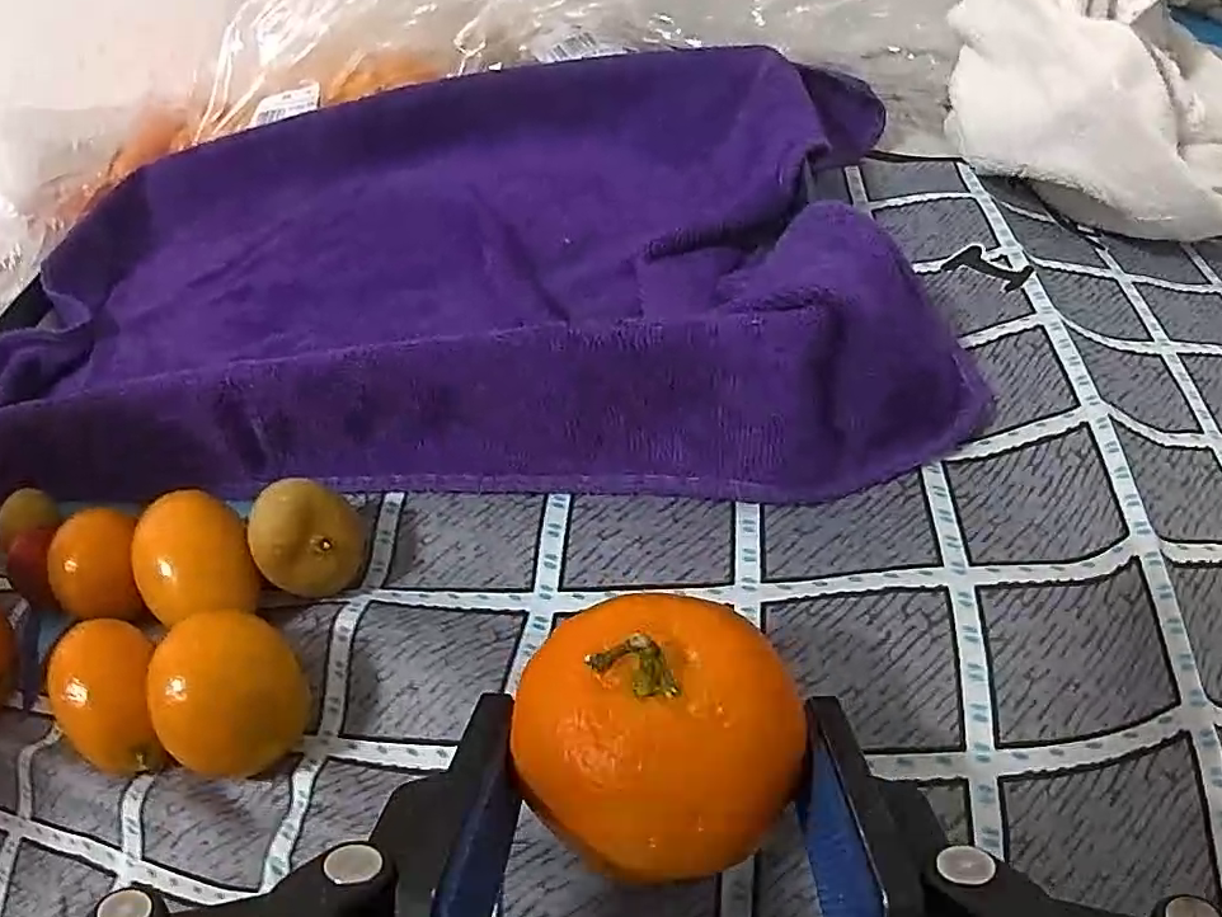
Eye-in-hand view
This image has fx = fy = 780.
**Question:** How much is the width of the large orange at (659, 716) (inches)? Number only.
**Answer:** 1.5

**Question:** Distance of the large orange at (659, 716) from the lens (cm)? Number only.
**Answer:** 9.2

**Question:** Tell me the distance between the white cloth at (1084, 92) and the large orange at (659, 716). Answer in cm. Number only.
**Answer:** 23.6

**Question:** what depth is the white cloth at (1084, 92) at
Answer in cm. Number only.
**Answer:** 19.7

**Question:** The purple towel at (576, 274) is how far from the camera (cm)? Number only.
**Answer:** 23.1

